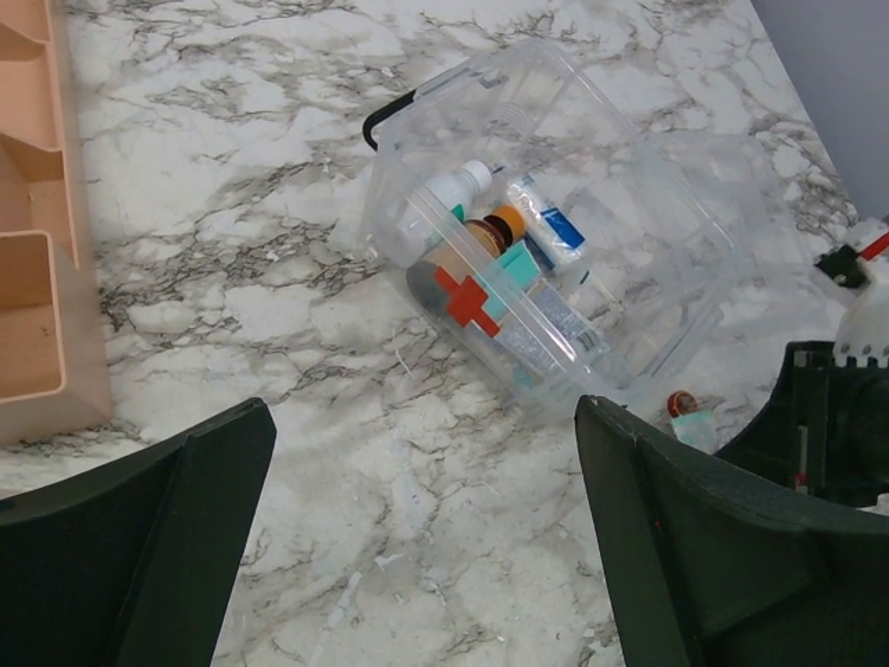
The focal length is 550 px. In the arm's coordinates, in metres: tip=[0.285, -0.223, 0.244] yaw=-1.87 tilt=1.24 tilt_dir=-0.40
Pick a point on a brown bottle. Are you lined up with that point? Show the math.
Brown bottle: at (502, 228)
Where the gripper would land if lowered vertically: (329, 486)
Gap right in the picture ~ 0.111 m
Gap up in the picture ~ 0.188 m
Picture right, in the arm's axes = (cos(yaw), sin(yaw)) = (cos(-1.87), sin(-1.87)) = (-0.295, -0.956)
Picture up, in the arm's axes = (-sin(yaw), cos(yaw)) = (0.956, -0.295)
Move = gap right * picture right + gap up * picture up = 0.111 * (-0.295, -0.956) + 0.188 * (0.956, -0.295) = (0.147, -0.162) m
Target = tip + move = (0.285, -0.223) + (0.147, -0.162) = (0.432, -0.385) m
Distance to move = sqrt(0.147**2 + (-0.162)**2) = 0.219 m
Lined up (within 0.02 m)? 0.219 >= 0.02, so no
